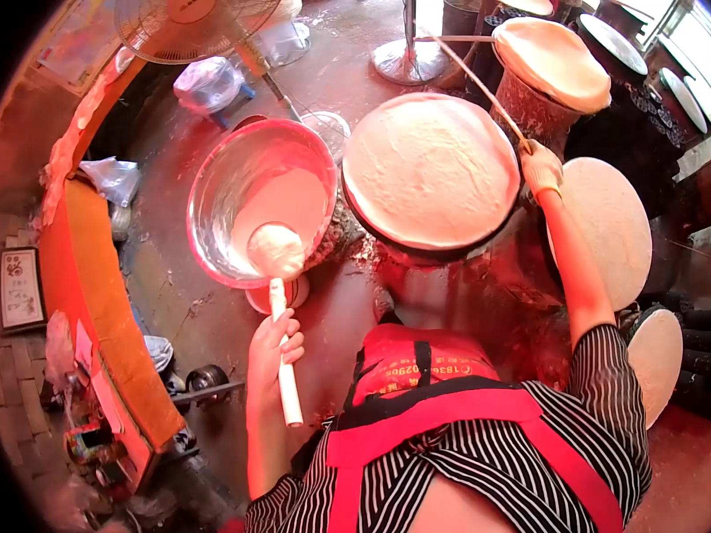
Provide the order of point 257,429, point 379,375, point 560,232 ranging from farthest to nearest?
point 379,375
point 560,232
point 257,429

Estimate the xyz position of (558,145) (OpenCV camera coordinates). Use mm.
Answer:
(849, -531, 844)

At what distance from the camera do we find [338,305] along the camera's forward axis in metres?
1.42

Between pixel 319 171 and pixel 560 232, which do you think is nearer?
pixel 560 232

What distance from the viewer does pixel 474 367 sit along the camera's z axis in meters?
0.43

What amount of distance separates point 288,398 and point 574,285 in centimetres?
41.2

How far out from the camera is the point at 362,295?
1389 millimetres

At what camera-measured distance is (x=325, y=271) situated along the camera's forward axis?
1.43 m

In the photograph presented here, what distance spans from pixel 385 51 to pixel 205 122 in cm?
144.9

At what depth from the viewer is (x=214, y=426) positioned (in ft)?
5.12

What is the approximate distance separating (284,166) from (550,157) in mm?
805

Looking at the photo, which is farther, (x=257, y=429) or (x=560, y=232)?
(x=560, y=232)

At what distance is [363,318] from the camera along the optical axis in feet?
4.57

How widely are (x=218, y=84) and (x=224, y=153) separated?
107.9cm

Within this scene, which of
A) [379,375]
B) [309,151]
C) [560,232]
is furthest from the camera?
[309,151]

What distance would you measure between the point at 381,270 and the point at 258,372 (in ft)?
3.50

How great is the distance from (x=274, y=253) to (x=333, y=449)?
1.025ft

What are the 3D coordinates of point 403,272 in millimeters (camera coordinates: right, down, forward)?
(237, 28, 1333)

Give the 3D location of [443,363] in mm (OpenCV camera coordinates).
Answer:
(152, 171, 442)

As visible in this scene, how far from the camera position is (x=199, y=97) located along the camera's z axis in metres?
1.35

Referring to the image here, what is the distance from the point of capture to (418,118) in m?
0.55

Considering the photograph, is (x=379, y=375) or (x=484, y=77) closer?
(x=379, y=375)

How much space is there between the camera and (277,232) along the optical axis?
45.1cm
